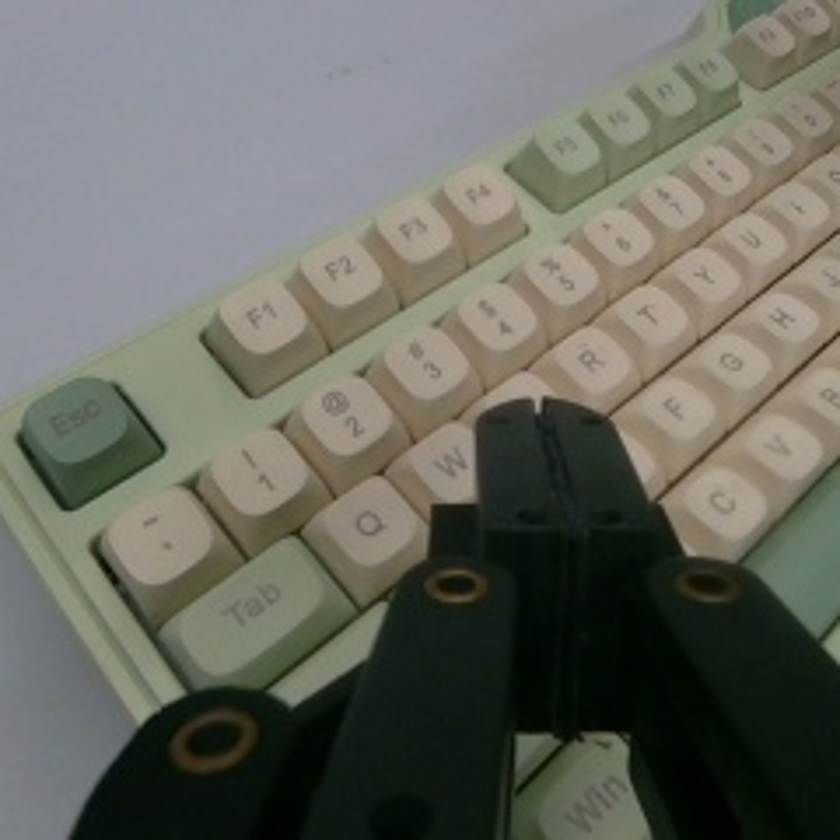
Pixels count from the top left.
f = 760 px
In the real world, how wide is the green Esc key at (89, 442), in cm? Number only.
1.8
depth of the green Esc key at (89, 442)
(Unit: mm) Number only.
130
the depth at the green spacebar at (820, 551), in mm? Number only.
138
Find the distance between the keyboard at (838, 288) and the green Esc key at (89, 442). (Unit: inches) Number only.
6.3
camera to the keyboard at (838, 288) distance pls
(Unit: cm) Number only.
17.3
